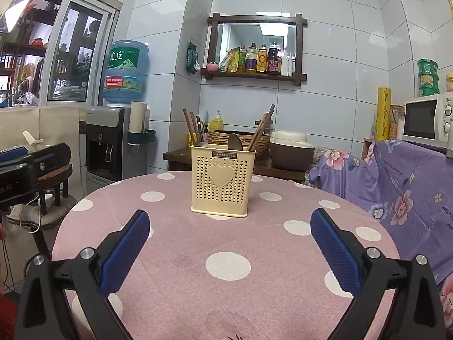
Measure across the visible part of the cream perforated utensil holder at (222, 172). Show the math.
Real size ~ 12.9 cm
Opposite edges: (191, 176), (250, 183)
Size in pixels = sqrt((250 - 191)**2 + (183 - 176)**2) = 59 px
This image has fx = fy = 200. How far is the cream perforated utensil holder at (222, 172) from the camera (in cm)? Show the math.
Distance from the camera = focal length * real size / size in pixels = 200 * 12.9 / 59 = 43.7 cm
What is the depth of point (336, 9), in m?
1.118
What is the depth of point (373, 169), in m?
0.890
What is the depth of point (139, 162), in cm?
115.2
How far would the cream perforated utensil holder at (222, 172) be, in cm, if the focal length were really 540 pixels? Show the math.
Distance from the camera = focal length * real size / size in pixels = 540 * 12.9 / 59 = 118.1 cm
